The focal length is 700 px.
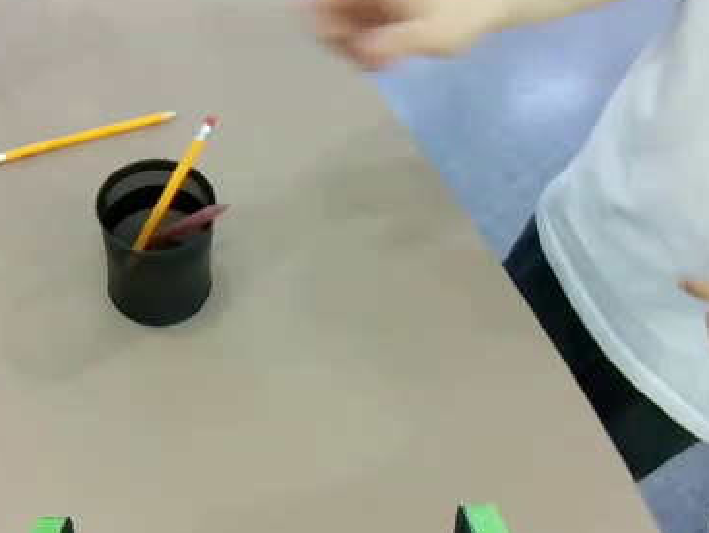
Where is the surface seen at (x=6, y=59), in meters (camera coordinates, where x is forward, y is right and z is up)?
(0.650, -0.354, 0.225)

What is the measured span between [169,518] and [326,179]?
332mm

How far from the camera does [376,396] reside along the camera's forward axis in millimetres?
526

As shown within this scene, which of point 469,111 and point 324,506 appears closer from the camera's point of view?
point 324,506

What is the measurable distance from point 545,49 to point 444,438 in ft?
7.646

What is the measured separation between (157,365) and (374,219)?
233 millimetres

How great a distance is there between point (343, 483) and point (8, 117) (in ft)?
1.498

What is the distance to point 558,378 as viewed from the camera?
22.45 inches

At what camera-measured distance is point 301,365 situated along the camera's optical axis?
0.528 meters

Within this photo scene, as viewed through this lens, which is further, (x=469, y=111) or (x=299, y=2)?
(x=469, y=111)

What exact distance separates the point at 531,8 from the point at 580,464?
368 mm

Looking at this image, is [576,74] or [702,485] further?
[576,74]

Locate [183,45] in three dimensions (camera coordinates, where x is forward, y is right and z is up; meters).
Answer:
(0.706, -0.175, 0.237)

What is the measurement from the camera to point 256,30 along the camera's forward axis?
743 millimetres

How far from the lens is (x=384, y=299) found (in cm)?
57.8

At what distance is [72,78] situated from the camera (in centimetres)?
65.0

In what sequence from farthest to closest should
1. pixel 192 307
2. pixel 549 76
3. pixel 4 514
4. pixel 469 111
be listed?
pixel 549 76, pixel 469 111, pixel 192 307, pixel 4 514

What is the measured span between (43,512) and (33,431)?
6.1 centimetres

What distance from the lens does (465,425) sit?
1.736ft

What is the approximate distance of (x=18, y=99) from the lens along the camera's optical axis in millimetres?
621

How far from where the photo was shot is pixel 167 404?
48.7 cm

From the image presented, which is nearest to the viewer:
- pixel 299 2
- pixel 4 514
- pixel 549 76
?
pixel 4 514

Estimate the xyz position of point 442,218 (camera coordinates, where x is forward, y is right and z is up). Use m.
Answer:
(0.640, 0.081, 0.045)
